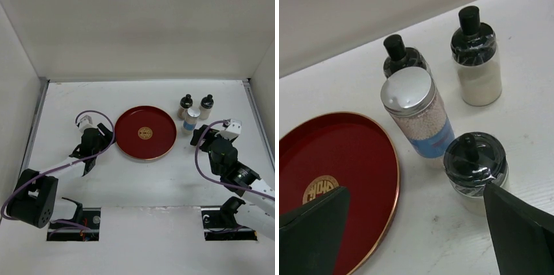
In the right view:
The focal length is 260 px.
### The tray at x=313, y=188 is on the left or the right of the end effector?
left

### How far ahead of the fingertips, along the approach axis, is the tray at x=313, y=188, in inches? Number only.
6

